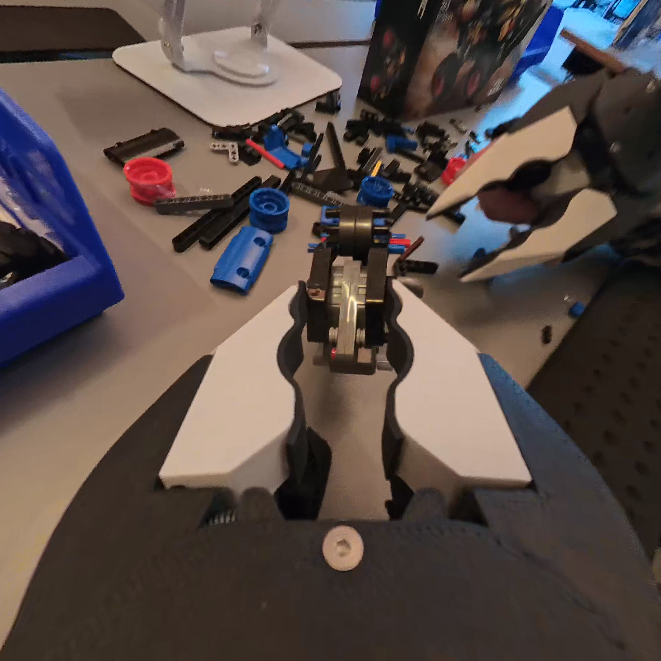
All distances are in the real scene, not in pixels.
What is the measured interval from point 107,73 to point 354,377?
0.383 metres

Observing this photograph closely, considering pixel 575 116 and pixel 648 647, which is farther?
pixel 575 116

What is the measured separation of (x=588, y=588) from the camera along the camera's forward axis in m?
0.048

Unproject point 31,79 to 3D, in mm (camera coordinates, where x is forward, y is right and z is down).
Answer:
(296, -262, -222)

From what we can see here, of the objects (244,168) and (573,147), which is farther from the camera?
(244,168)

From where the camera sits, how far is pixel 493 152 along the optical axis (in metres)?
0.191

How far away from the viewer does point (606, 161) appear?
190 millimetres

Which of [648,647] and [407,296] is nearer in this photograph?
[648,647]

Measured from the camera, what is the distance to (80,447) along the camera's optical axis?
0.165 m

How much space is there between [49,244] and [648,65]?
2080 mm

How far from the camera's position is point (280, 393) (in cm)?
8.2

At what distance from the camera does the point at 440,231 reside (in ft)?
1.025

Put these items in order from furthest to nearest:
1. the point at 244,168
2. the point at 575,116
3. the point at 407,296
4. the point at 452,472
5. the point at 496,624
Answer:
the point at 244,168
the point at 575,116
the point at 407,296
the point at 452,472
the point at 496,624

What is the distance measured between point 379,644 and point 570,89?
10.69 inches

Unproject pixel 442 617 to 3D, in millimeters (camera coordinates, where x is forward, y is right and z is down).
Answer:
(43, 15, 37)

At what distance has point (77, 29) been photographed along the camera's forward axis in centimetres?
35.4

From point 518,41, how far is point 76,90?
1.787 ft

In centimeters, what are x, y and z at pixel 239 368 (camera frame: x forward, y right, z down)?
(9.0, -2.4, 1.0)

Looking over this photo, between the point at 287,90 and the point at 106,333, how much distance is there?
0.350m

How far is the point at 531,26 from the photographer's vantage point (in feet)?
1.399

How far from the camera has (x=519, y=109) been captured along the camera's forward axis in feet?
1.743

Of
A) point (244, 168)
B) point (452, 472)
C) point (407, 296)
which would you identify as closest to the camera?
point (452, 472)

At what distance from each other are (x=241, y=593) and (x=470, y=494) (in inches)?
1.61
